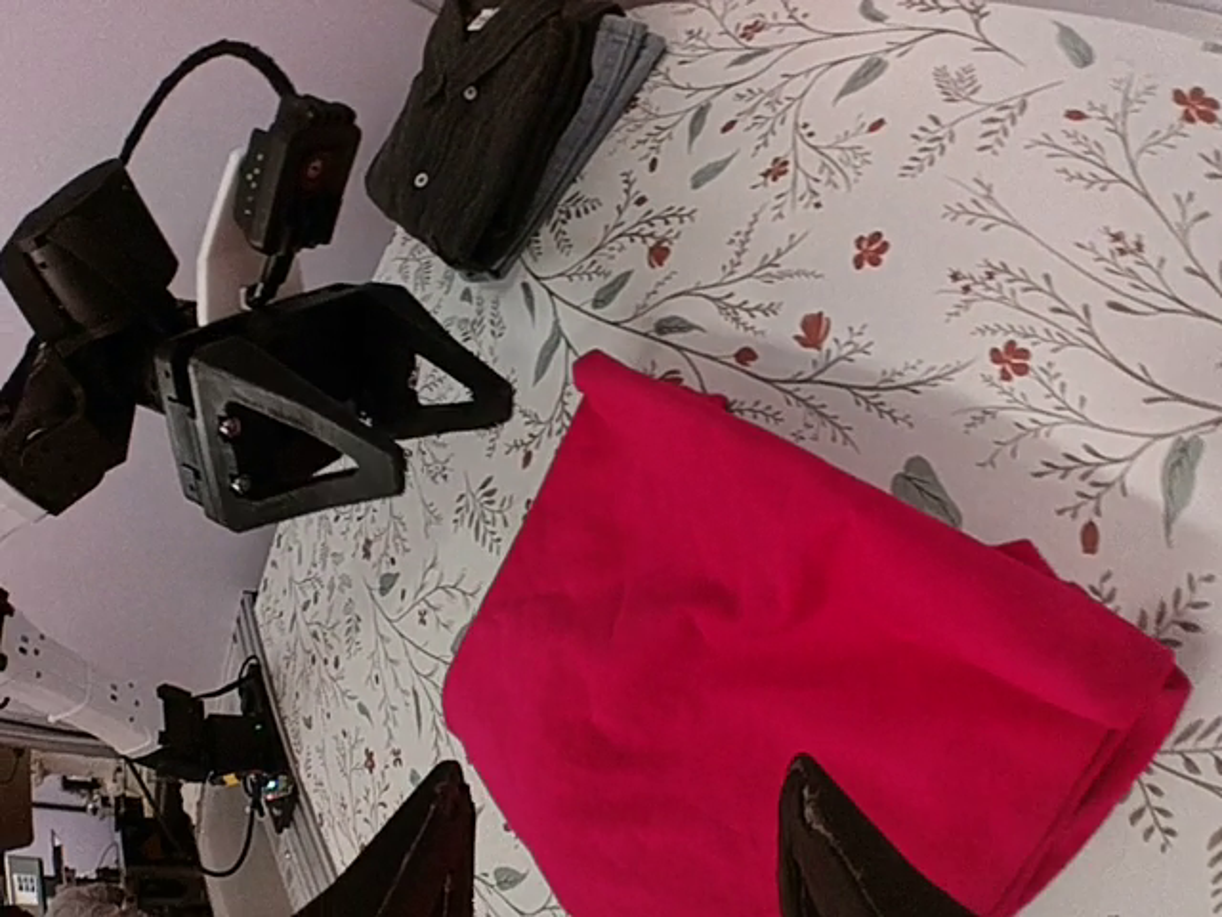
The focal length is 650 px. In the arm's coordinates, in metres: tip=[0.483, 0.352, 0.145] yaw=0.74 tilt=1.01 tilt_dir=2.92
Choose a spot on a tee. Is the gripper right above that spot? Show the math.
Tee: pixel (764, 652)
Spot straight below the gripper: (871, 719)
Offset right in the picture ≈ -0.036 m
Offset up in the picture ≈ 0.022 m
Picture right, in the arm's axes = (cos(yaw), sin(yaw)) = (cos(0.74), sin(0.74)) = (0.738, 0.674)
Picture up, in the arm's axes = (-sin(yaw), cos(yaw)) = (-0.674, 0.738)
Move = offset right × picture right + offset up × picture up = -0.036 × (0.738, 0.674) + 0.022 × (-0.674, 0.738) = (-0.041, -0.008) m
New position = tip + move = (0.483, 0.352) + (-0.041, -0.008) = (0.442, 0.344) m
Length of the move = √((-0.041)² + (-0.008)²) = 0.042 m
Lined up (within 0.02 m)? 0.042 ≥ 0.02, so no
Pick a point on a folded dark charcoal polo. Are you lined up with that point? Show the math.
Folded dark charcoal polo: pixel (501, 117)
Spot straight below the gripper: (871, 719)
Offset right in the picture ≈ -0.174 m
Offset up in the picture ≈ 0.349 m
Picture right, in the arm's axes = (cos(yaw), sin(yaw)) = (cos(0.74), sin(0.74)) = (0.738, 0.674)
Picture up, in the arm's axes = (-sin(yaw), cos(yaw)) = (-0.674, 0.738)
Move = offset right × picture right + offset up × picture up = -0.174 × (0.738, 0.674) + 0.349 × (-0.674, 0.738) = (-0.364, 0.140) m
New position = tip + move = (0.483, 0.352) + (-0.364, 0.140) = (0.119, 0.492) m
Length of the move = √((-0.364)² + 0.140²) = 0.390 m
Lined up (within 0.02 m)? 0.390 ≥ 0.02, so no
